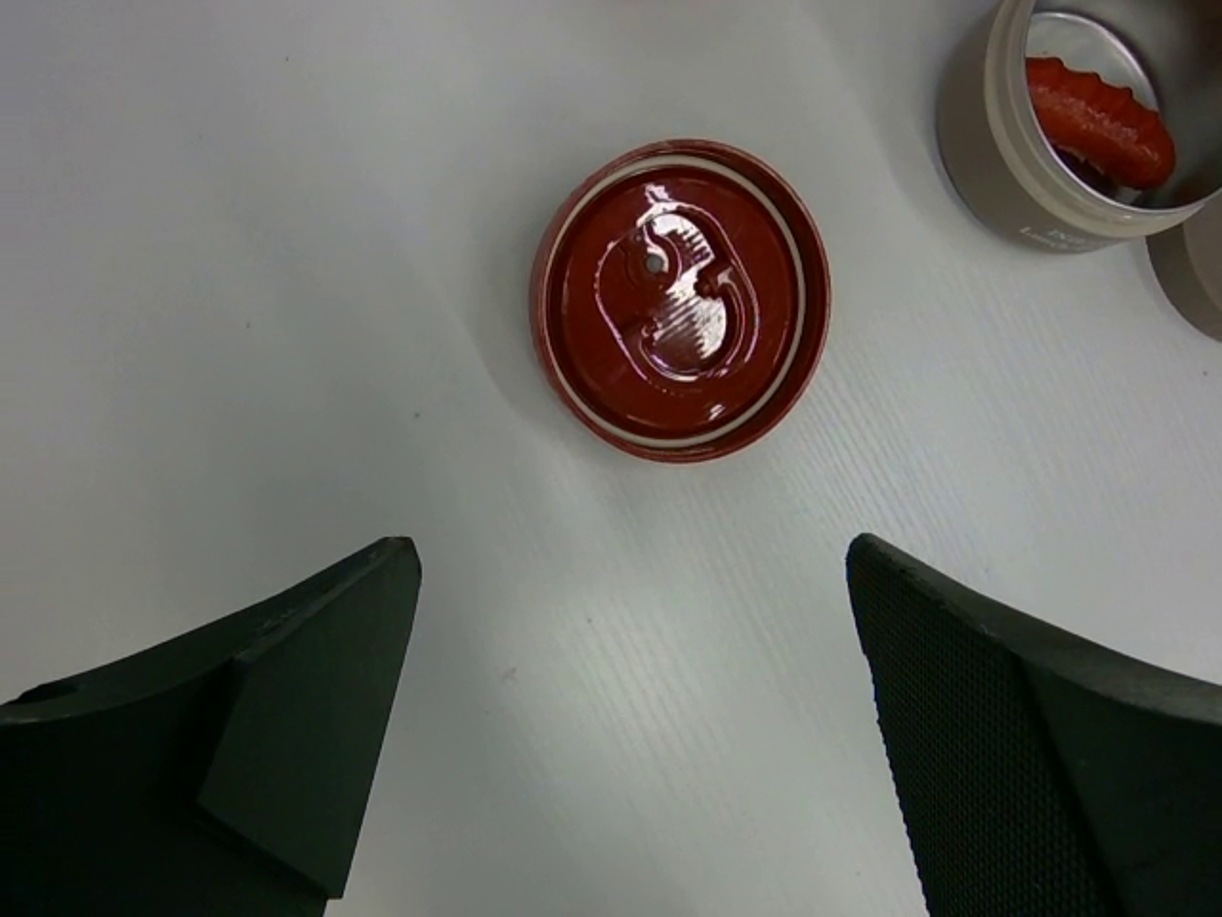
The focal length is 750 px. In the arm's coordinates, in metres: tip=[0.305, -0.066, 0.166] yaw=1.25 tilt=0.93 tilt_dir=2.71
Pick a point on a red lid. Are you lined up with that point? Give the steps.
Red lid: at (680, 291)
Going straight down, the gripper lands at: (575, 528)
Gap right in the picture ≈ 0.038 m
Gap up in the picture ≈ 0.089 m
Picture right, in the arm's axes = (cos(yaw), sin(yaw)) = (cos(1.25), sin(1.25)) = (0.315, 0.949)
Picture up, in the arm's axes = (-sin(yaw), cos(yaw)) = (-0.949, 0.315)
Move = gap right × picture right + gap up × picture up = 0.038 × (0.315, 0.949) + 0.089 × (-0.949, 0.315) = (-0.072, 0.064) m
Goal = tip + move = (0.305, -0.066) + (-0.072, 0.064) = (0.233, -0.002) m
Length of the move = √((-0.072)² + 0.064²) = 0.096 m
Lined up (within 0.02 m)? 0.096 ≥ 0.02, so no
